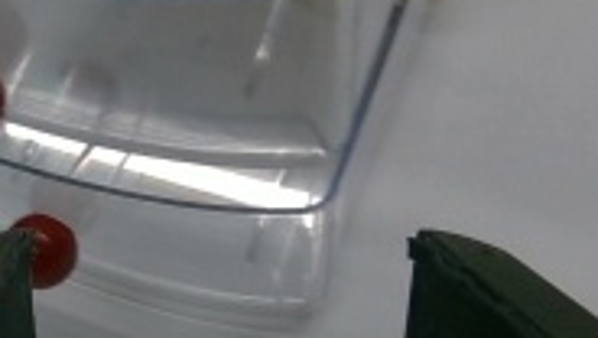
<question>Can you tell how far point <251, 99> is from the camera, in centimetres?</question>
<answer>23.0 cm</answer>
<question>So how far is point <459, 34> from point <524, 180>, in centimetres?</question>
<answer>6.3 cm</answer>
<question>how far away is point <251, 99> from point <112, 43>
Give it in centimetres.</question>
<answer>5.7 cm</answer>
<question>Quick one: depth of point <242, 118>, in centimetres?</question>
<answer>22.4 cm</answer>
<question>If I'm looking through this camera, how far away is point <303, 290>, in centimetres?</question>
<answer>18.6 cm</answer>
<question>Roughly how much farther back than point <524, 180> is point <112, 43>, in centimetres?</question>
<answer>3.3 cm</answer>
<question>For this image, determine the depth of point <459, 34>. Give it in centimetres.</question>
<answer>25.2 cm</answer>
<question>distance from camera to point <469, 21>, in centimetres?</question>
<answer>25.7 cm</answer>
